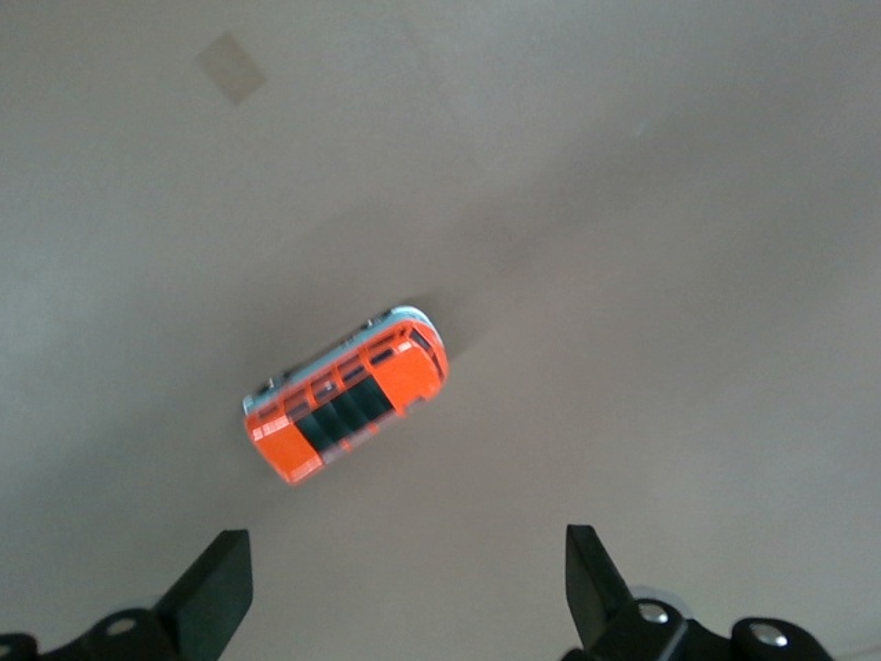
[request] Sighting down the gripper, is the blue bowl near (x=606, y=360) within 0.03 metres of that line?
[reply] No blue bowl visible.
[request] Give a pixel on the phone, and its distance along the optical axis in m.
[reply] Phone not found.
